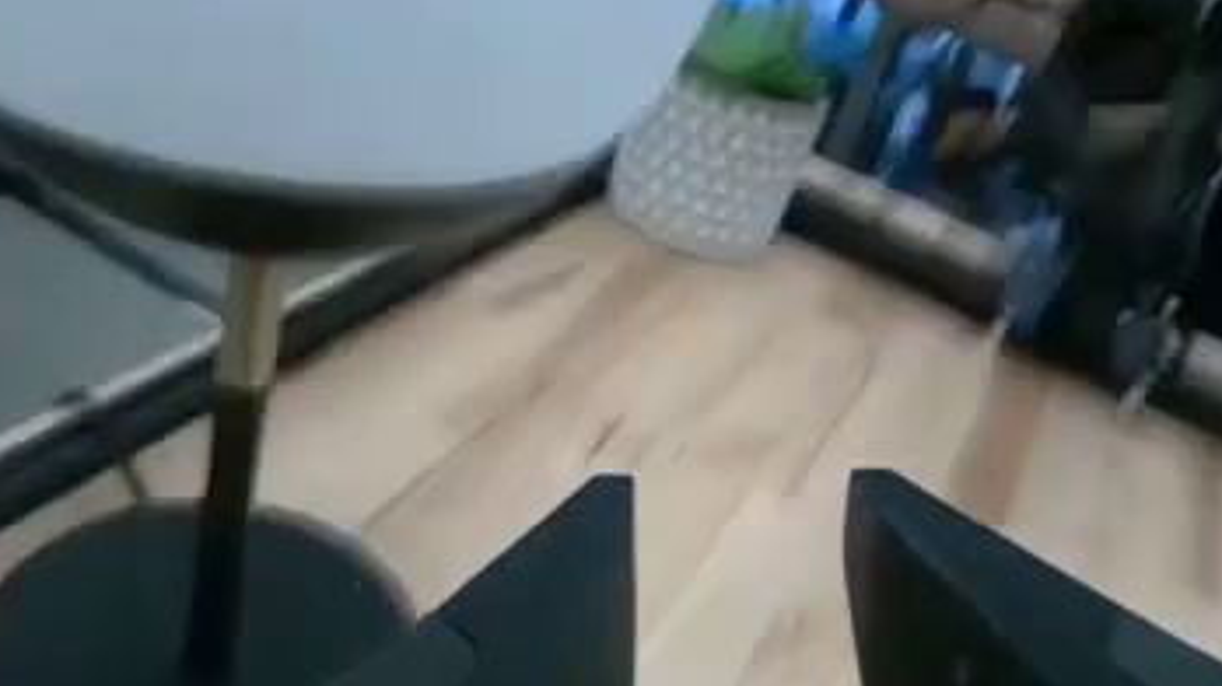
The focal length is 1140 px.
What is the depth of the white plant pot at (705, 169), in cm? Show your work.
Physical span: about 11.5 cm
Edge pixels: (678, 245), (734, 95)
Span in pixels = sqrt((734 - 678)^2 + (245 - 95)^2) = 160 px
Distance from the camera = focal length * physical span / span in pixels = 1140 * 11.5 / 160 = 81.9 cm
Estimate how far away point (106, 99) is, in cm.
21.4
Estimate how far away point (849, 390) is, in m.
0.749
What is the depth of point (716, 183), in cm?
79.3
